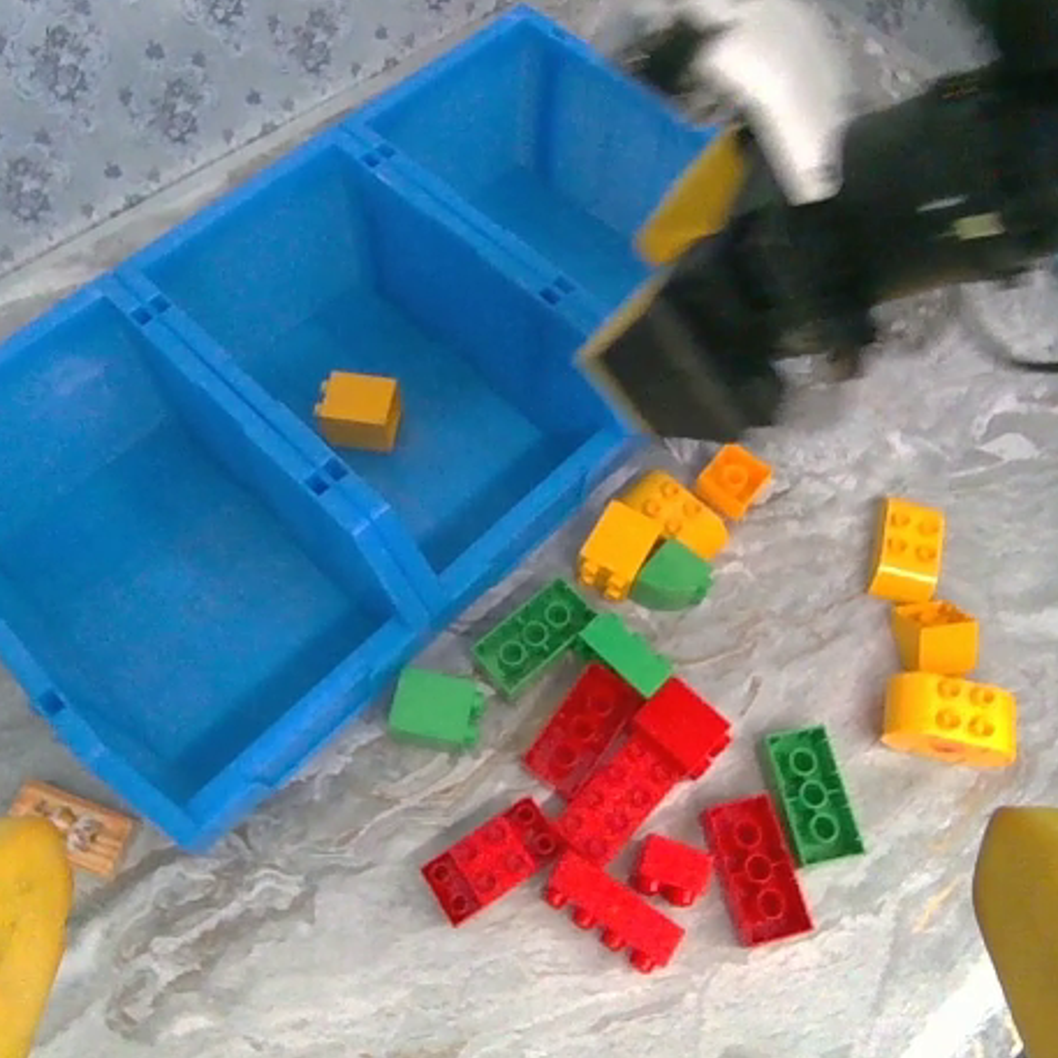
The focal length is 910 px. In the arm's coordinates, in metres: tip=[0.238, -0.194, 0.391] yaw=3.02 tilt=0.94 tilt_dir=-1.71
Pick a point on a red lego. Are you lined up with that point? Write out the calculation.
Red lego: pixel (635, 927)
Where the gripper would land if lowered vertically: (501, 979)
Error right in the image ~ 0.061 m
Error up in the image ~ 0.021 m
Image right, in the arm's axes = (cos(yaw), sin(yaw)) = (cos(3.02), sin(3.02)) = (-0.993, 0.121)
Image up, in the arm's axes = (-sin(yaw), cos(yaw)) = (-0.121, -0.993)
Move = error right * image right + error up * image up = 0.061 * (-0.993, 0.121) + 0.021 * (-0.121, -0.993) = (-0.063, -0.013) m
New position = tip + move = (0.238, -0.194) + (-0.063, -0.013) = (0.175, -0.207) m
Distance to move = sqrt((-0.063)**2 + (-0.013)**2) = 0.064 m
Lined up (within 0.02 m)? 0.064 >= 0.02, so no
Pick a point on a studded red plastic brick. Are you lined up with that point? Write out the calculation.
Studded red plastic brick: pixel (753, 857)
Where the gripper would land if lowered vertically: (501, 979)
Error right in the image ~ 0.121 m
Error up in the image ~ 0.052 m
Image right, in the arm's axes = (cos(yaw), sin(yaw)) = (cos(3.02), sin(3.02)) = (-0.993, 0.121)
Image up, in the arm's axes = (-sin(yaw), cos(yaw)) = (-0.121, -0.993)
Move = error right * image right + error up * image up = 0.121 * (-0.993, 0.121) + 0.052 * (-0.121, -0.993) = (-0.126, -0.037) m
New position = tip + move = (0.238, -0.194) + (-0.126, -0.037) = (0.112, -0.231) m
Distance to move = sqrt((-0.126)**2 + (-0.037)**2) = 0.131 m
Lined up (within 0.02 m)? 0.131 >= 0.02, so no
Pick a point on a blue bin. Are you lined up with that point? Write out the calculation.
Blue bin: pixel (197, 579)
Where the gripper would land if lowered vertically: (501, 979)
Error right in the image ~ -0.170 m
Error up in the image ~ 0.200 m
Image right, in the arm's axes = (cos(yaw), sin(yaw)) = (cos(3.02), sin(3.02)) = (-0.993, 0.121)
Image up, in the arm's axes = (-sin(yaw), cos(yaw)) = (-0.121, -0.993)
Move = error right * image right + error up * image up = -0.170 * (-0.993, 0.121) + 0.200 * (-0.121, -0.993) = (0.145, -0.219) m
New position = tip + move = (0.238, -0.194) + (0.145, -0.219) = (0.383, -0.413) m
Distance to move = sqrt(0.145**2 + (-0.219)**2) = 0.263 m
Lined up (within 0.02 m)? 0.263 >= 0.02, so no
